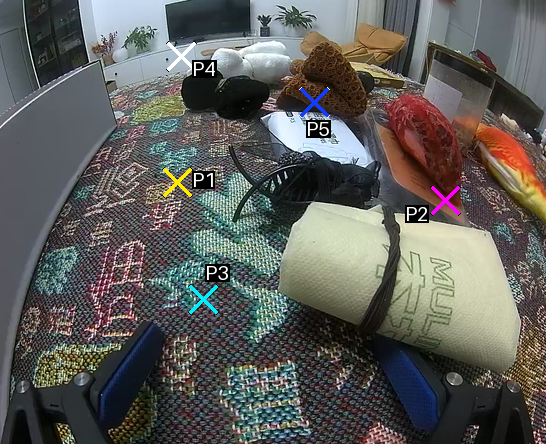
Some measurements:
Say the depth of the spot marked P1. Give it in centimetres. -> 18.0 cm
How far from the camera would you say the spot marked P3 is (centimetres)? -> 11.7 cm
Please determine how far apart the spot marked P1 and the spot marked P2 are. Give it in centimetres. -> 19.6 cm
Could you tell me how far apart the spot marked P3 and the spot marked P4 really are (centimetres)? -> 287.2 cm
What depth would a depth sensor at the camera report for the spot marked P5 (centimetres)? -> 21.1 cm
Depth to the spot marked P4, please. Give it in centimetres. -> 212.4 cm
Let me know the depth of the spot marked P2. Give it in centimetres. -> 14.7 cm
